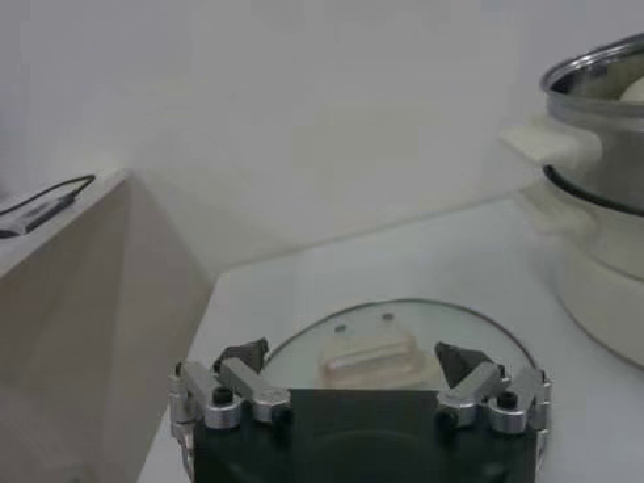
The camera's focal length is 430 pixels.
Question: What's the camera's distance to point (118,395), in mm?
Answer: 838 millimetres.

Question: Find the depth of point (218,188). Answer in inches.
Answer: 25.7 inches.

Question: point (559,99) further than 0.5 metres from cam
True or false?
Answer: False.

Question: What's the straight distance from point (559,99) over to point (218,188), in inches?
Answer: 18.8 inches.

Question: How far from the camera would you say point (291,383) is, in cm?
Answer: 43.2 centimetres.

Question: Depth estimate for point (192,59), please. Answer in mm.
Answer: 574 millimetres.

